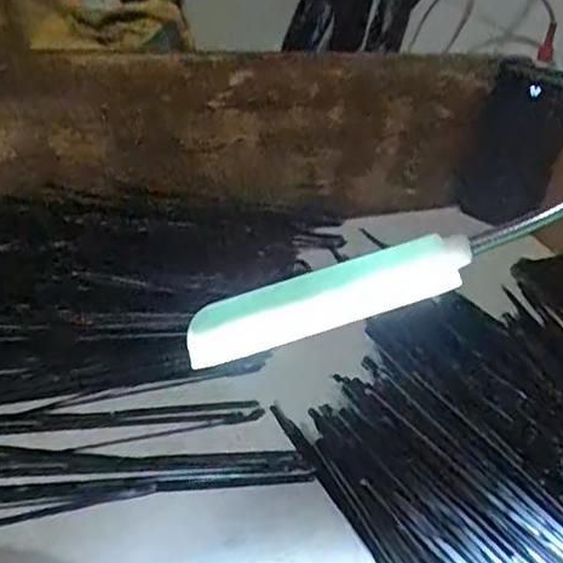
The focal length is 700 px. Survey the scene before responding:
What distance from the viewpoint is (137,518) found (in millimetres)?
375

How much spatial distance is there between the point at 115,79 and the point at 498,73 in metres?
0.32

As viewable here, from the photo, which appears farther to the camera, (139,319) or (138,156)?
(138,156)

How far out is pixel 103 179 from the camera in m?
0.56

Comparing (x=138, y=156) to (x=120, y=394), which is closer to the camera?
(x=120, y=394)

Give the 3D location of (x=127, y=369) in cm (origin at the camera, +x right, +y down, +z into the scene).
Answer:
(-9.8, 5.6, 45.0)

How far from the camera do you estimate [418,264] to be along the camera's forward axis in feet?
0.69

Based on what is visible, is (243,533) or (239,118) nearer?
(243,533)

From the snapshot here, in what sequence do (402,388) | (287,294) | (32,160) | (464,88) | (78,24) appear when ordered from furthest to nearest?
(78,24)
(464,88)
(32,160)
(402,388)
(287,294)

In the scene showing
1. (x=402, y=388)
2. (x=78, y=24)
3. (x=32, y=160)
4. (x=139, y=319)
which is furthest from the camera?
(x=78, y=24)

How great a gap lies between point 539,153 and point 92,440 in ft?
1.53

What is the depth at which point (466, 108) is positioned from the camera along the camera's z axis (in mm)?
637

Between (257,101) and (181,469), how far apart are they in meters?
0.30

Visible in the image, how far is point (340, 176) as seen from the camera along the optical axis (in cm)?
65.3

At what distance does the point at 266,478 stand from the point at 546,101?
1.379 feet

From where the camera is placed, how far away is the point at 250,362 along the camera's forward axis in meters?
0.48

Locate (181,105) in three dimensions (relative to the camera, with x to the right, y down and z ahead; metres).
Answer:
(-0.078, -0.137, 0.555)

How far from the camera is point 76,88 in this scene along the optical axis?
1.815ft

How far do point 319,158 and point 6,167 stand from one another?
25.6 cm

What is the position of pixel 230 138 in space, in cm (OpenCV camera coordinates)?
(-4.2, -11.8, 58.8)

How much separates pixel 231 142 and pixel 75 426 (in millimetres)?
277

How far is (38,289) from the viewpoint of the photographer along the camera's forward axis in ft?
1.60

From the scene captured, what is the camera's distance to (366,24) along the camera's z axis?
776mm
